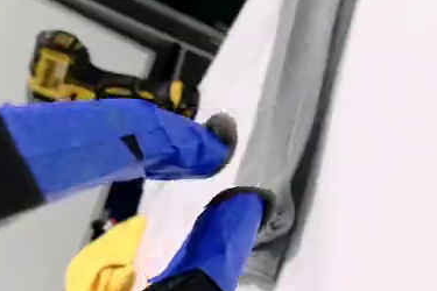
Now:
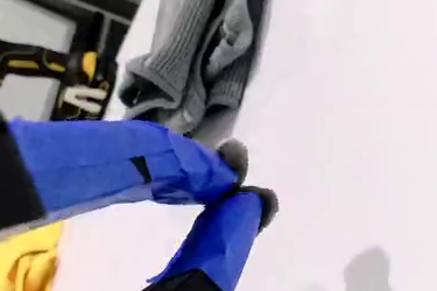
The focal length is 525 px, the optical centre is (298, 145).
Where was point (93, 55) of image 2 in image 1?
[179, 85]
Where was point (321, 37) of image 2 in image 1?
[418, 78]
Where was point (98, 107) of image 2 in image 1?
hidden
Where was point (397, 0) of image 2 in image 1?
out of view
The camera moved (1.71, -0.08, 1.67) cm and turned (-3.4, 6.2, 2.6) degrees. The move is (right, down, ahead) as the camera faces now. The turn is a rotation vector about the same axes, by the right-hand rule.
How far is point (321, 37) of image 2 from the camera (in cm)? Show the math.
In image 1: (418, 78)
Lens distortion: small
Corrected for the turn = (418, 78) rotated by (3.4, -6.2, -2.6) degrees = (356, 43)
Disparity in x = 356 - 321 = 35 px
Pixels from centre = 356 - 298 = 58 px
Depth = (focal length × move right - pixels from centre × move ahead) / disparity = (525 × 1.71 - 58 × 1.67) / 35 = (897.75 - 96.86) / 35 = 800.89 / 35 = 22.9 cm
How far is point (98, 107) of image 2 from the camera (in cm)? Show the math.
In image 1: hidden, so can't triangulate
Estimated depth ≈ 58.4 cm
